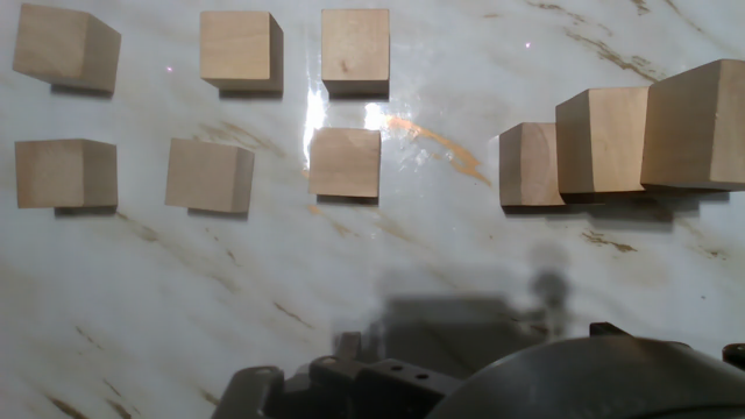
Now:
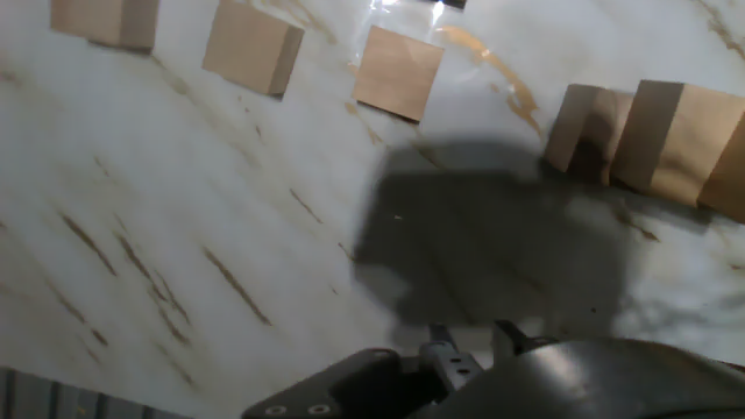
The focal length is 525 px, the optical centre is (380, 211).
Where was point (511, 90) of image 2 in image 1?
[451, 154]
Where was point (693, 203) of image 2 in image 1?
[639, 187]
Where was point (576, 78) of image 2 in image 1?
[503, 127]
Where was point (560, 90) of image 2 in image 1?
[494, 142]
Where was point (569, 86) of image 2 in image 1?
[500, 136]
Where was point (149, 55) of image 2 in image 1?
[115, 213]
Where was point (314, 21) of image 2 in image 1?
[262, 143]
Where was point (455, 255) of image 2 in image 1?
[451, 321]
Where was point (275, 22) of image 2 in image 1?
[224, 147]
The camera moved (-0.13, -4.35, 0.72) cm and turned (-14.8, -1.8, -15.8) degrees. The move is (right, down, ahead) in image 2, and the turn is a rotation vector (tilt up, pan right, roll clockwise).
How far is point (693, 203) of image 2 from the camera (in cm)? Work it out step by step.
Same point in image 1: (639, 187)
Lens distortion: small
With the camera's turn undone = (639, 187) rotated by (14.8, 1.8, 15.8) degrees = (683, 126)
Disparity in y = 126 - 203 = -77 px
Pixels from centre = 126 - 211 = -85 px
Depth = (focal length * move down - pixels from centre * move ahead) / disparity = (525 * (-4.35) - (-85) * 0.72) / (-77) = (-2283.75 - (-61.2)) / (-77) = -2222.55 / (-77) = 28.9 cm
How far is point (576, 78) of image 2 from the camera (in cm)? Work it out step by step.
Same point in image 1: (503, 127)
Lens distortion: small
With the camera's turn undone = (503, 127) rotated by (14.8, 1.8, 15.8) degrees = (569, 23)
Disparity in y = 23 - 78 = -55 px
Pixels from centre = 23 - 211 = -188 px
Depth = (focal length * move down - pixels from centre * move ahead) / disparity = (525 * (-4.35) - (-188) * 0.72) / (-55) = (-2283.75 - (-135.36)) / (-55) = -2148.39 / (-55) = 39.1 cm
